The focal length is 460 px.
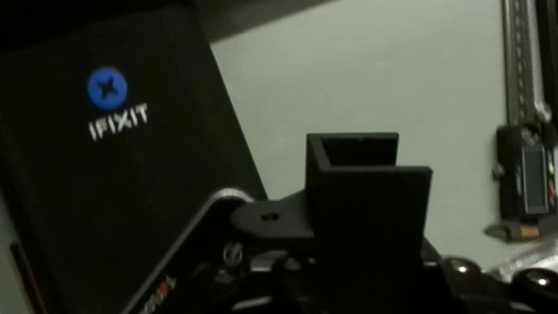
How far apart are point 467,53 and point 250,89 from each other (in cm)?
14.5

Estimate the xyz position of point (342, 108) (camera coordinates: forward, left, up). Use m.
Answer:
(0.304, -0.041, 0.031)

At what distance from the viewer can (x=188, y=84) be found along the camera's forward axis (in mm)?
264

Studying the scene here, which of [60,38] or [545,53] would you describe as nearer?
[60,38]

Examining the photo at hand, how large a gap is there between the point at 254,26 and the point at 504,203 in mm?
201

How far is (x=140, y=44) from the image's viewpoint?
258 mm

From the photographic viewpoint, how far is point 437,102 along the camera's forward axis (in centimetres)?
31.0

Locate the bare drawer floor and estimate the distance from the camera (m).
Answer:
(364, 72), 0.306 m

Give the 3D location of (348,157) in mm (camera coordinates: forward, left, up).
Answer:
(161, -24, 0)

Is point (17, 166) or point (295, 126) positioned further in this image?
point (295, 126)

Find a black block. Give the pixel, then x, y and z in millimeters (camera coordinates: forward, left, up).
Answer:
(367, 223), at (137, -26, -20)

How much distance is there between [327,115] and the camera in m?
0.30

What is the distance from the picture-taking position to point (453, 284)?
0.12m

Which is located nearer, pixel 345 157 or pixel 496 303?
pixel 496 303

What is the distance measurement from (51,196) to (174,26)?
11.7cm

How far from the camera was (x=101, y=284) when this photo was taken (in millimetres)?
253

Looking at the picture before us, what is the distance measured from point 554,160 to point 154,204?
0.25 m

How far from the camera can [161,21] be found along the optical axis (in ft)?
0.86

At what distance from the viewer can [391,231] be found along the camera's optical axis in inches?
5.40
